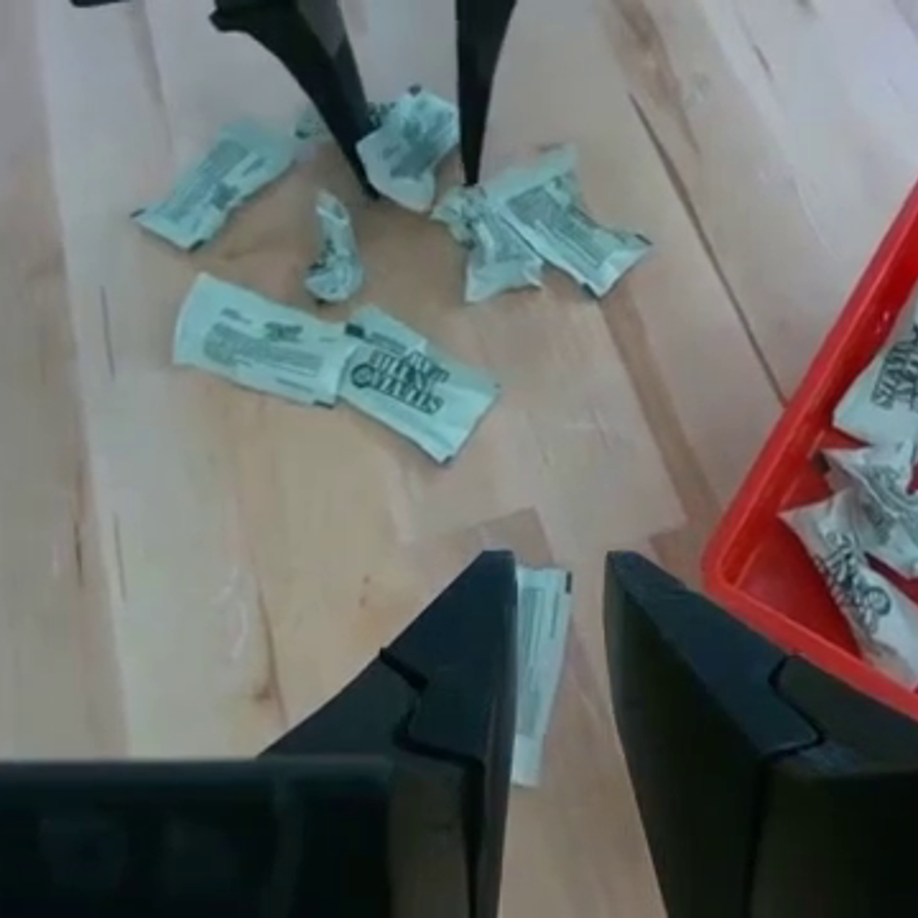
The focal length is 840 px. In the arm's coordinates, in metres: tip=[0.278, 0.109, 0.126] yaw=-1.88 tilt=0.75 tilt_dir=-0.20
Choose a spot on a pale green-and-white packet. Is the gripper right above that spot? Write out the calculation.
Pale green-and-white packet: at (243, 335)
Going straight down, the gripper lands at: (583, 703)
Gap right in the picture: about -0.110 m
Gap up in the picture: about 0.119 m
Picture right, in the arm's axes = (cos(yaw), sin(yaw)) = (cos(-1.88), sin(-1.88)) = (-0.304, -0.953)
Picture up, in the arm's axes = (-sin(yaw), cos(yaw)) = (0.953, -0.304)
Move = gap right * picture right + gap up * picture up = -0.110 * (-0.304, -0.953) + 0.119 * (0.953, -0.304) = (0.147, 0.069) m
Target = tip + move = (0.278, 0.109) + (0.147, 0.069) = (0.425, 0.178) m
Distance to move = sqrt(0.147^2 + 0.069^2) = 0.162 m
Lined up (within 0.02 m)? 0.162 >= 0.02, so no
